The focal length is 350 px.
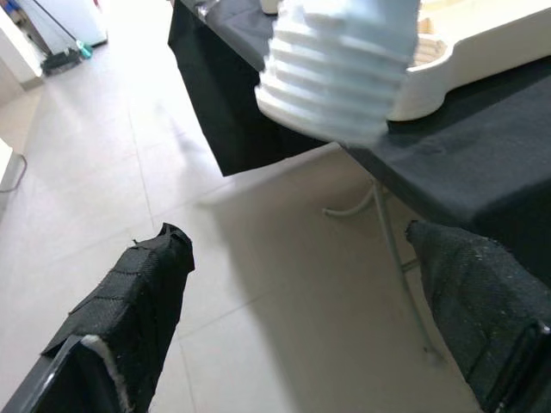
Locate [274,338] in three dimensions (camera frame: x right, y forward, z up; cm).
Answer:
(-1.6, 89.5, -34.0)

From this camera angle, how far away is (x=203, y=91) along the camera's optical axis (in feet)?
3.059

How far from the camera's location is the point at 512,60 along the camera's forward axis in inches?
10.21

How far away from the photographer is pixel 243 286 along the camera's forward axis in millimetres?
1019

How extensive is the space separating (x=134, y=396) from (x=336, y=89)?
9.9cm

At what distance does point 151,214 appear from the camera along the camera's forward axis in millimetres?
1318

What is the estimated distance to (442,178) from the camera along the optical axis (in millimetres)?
203

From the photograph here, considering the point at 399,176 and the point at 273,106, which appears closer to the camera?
the point at 273,106

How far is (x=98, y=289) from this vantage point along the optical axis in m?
0.070

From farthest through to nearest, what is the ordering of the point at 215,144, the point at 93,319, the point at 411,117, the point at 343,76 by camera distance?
1. the point at 215,144
2. the point at 411,117
3. the point at 343,76
4. the point at 93,319

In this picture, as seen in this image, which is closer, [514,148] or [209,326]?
[514,148]

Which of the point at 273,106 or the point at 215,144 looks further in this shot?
the point at 215,144

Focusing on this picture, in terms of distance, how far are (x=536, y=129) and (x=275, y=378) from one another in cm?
78.5

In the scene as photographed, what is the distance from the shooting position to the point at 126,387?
0.217 feet

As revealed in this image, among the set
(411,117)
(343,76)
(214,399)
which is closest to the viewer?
(343,76)

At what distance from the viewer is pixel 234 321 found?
0.949 metres

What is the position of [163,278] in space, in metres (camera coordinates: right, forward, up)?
(-0.027, 0.080, -0.017)

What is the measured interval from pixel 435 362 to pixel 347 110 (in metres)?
0.837

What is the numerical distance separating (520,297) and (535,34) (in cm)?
27.2

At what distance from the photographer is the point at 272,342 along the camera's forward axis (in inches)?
34.91

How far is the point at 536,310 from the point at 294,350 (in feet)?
2.861

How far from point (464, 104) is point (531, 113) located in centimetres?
4.0

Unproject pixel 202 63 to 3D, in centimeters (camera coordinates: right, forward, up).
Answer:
(-19.2, 87.0, 34.9)
